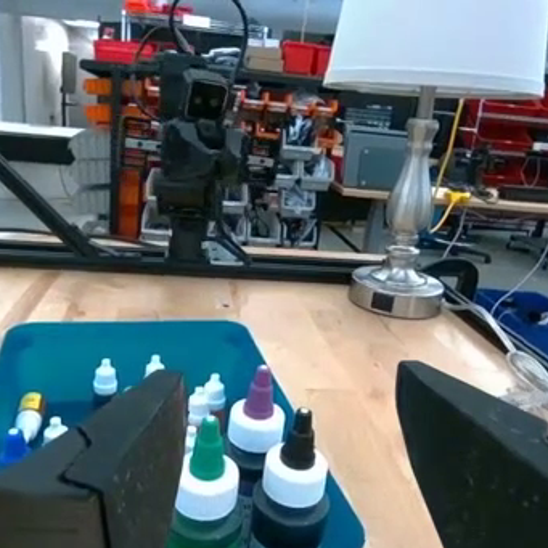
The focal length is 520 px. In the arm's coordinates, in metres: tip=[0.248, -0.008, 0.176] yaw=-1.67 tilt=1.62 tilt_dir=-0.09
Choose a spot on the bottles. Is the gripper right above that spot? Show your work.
Bottles: at (257, 433)
Going straight down, the gripper lands: below the picture
Offset right in the picture ~ 0.003 m
Offset up in the picture ~ 0.116 m
Picture right, in the arm's axes = (cos(yaw), sin(yaw)) = (cos(-1.67), sin(-1.67)) = (-0.099, -0.995)
Picture up, in the arm's axes = (-sin(yaw), cos(yaw)) = (0.995, -0.099)
Move = offset right * picture right + offset up * picture up = 0.003 * (-0.099, -0.995) + 0.116 * (0.995, -0.099) = (0.115, -0.014) m
Target = tip + move = (0.248, -0.008) + (0.115, -0.014) = (0.363, -0.022) m
Length of the move = sqrt(0.115**2 + (-0.014)**2) = 0.116 m
Lined up (within 0.02 m)? 0.116 >= 0.02, so no
